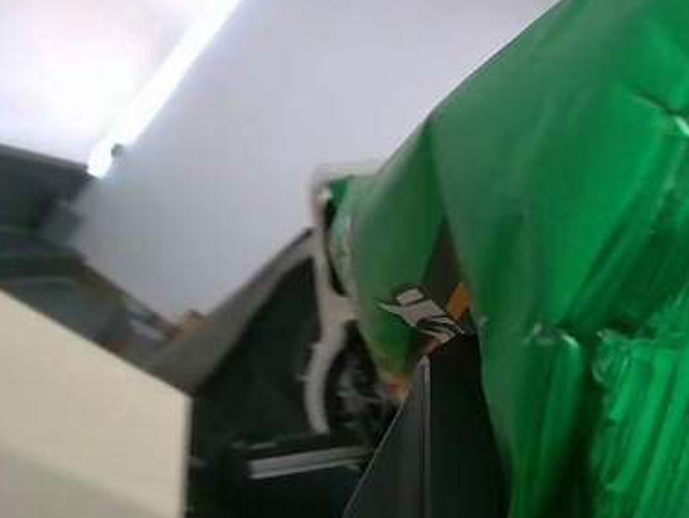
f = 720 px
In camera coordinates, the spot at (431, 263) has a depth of 9.5 cm.
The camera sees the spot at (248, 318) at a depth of 86.1 cm.
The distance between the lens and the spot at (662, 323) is 6.1 cm.
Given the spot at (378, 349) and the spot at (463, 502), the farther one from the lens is the spot at (378, 349).
